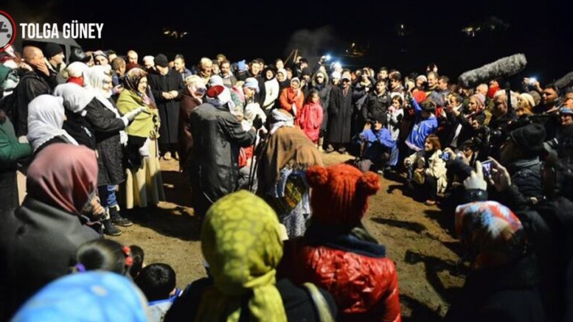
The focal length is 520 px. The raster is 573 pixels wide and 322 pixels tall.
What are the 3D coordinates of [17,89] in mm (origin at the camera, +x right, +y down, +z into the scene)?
(-2880, -765, 5527)

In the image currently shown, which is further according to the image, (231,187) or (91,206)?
(231,187)

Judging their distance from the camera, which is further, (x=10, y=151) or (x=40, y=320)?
(x=10, y=151)

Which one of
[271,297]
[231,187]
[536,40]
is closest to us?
[271,297]

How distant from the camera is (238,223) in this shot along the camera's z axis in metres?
1.96

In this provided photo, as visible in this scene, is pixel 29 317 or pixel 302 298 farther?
pixel 302 298

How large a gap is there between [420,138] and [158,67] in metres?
5.19

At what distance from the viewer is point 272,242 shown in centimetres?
201

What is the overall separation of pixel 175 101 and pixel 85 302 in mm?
8925

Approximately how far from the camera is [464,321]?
2.48m

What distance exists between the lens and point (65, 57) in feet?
45.1

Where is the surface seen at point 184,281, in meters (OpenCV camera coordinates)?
(-1.04, 1.23, 5.26)

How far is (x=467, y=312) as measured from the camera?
2484 millimetres

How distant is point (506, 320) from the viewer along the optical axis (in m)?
2.31

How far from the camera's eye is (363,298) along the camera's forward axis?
2460 mm

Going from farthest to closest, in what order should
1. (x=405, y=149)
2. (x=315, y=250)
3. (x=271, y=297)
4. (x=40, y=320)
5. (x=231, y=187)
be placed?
(x=405, y=149), (x=231, y=187), (x=315, y=250), (x=271, y=297), (x=40, y=320)

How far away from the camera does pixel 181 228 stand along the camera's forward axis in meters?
6.85

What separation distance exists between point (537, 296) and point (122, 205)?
232 inches

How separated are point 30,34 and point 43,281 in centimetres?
1648

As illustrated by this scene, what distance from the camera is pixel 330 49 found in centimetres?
1895

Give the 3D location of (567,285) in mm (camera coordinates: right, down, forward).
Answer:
(1508, 669, 2764)

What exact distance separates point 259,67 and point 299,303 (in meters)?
10.3

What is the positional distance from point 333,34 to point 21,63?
13680mm
